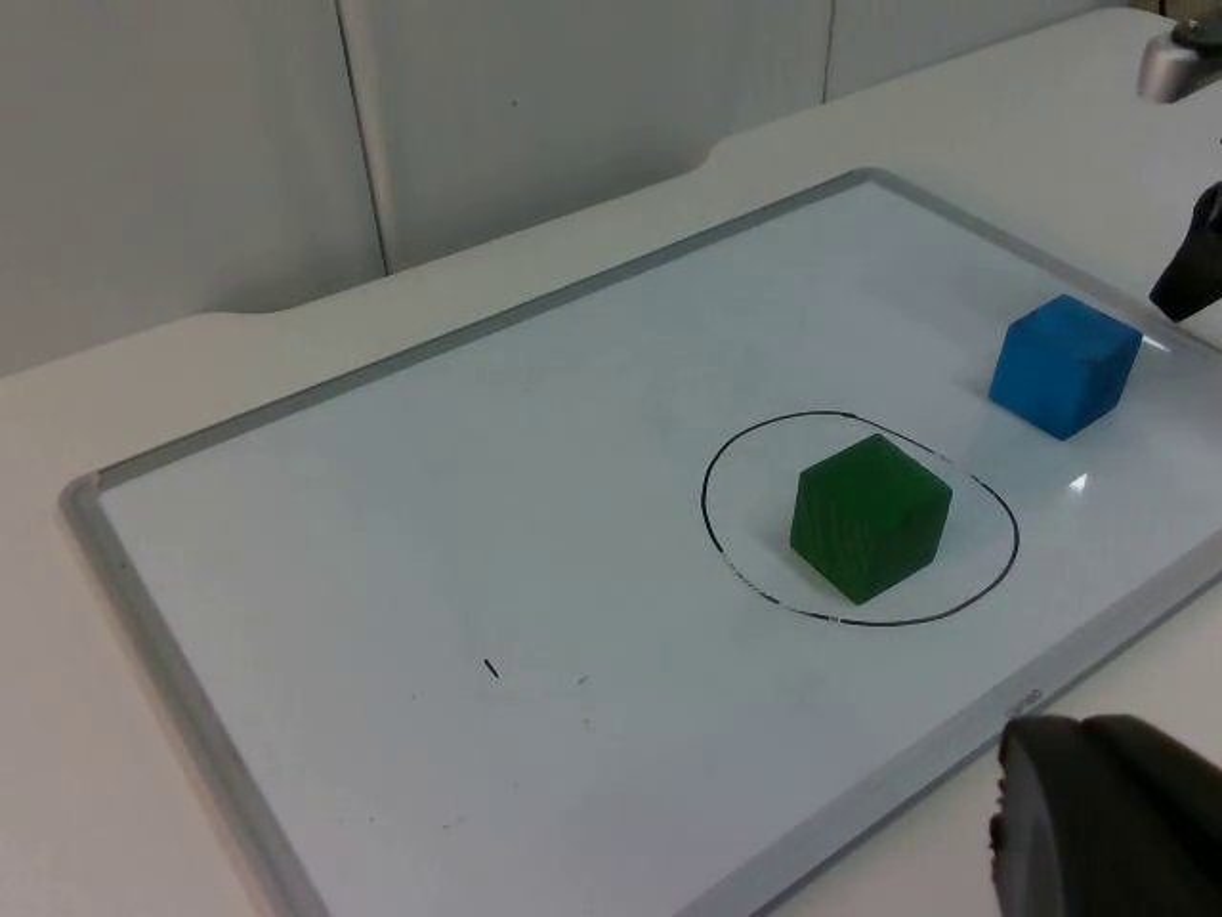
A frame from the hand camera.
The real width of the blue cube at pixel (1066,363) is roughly 7 cm.
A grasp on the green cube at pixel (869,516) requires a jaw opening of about 7 cm.
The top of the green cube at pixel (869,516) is 6 cm above the table.
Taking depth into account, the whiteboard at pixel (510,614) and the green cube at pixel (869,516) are 17 cm apart.
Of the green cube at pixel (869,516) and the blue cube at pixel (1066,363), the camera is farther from the blue cube.
